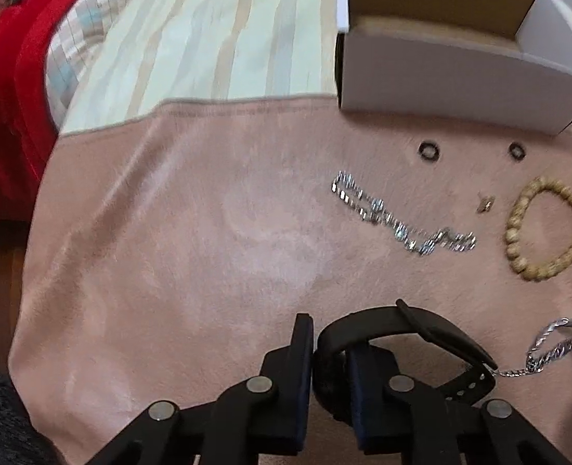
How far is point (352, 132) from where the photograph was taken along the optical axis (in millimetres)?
192

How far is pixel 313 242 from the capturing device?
0.177 m

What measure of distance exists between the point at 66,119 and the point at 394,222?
29.7cm

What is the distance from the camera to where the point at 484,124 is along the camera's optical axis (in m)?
0.183

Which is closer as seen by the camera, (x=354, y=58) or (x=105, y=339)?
(x=354, y=58)

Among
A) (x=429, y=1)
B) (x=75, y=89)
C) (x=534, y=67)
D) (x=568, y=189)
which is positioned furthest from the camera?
(x=75, y=89)

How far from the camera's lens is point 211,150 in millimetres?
201

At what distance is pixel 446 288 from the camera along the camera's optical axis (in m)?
0.160

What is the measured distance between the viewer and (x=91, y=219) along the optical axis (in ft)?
0.630

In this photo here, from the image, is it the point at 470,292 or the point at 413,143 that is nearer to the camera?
the point at 470,292

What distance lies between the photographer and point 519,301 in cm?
15.1

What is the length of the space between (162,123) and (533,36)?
1.029 feet

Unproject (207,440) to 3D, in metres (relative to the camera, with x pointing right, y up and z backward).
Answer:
(-0.019, -0.045, -0.057)

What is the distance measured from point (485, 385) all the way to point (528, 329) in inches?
3.04

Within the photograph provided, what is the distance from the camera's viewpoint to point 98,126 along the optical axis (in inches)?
8.83

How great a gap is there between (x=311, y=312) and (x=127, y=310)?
0.375ft

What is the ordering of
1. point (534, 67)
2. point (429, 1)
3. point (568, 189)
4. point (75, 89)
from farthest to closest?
point (75, 89), point (429, 1), point (568, 189), point (534, 67)

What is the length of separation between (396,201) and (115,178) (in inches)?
7.48

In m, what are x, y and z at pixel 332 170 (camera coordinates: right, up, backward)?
(0.027, 0.037, -0.187)

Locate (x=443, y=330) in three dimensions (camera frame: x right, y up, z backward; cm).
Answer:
(5.4, -3.4, -9.8)

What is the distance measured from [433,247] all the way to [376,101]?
0.098 meters

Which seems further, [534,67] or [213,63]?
[213,63]

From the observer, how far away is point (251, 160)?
19.5cm
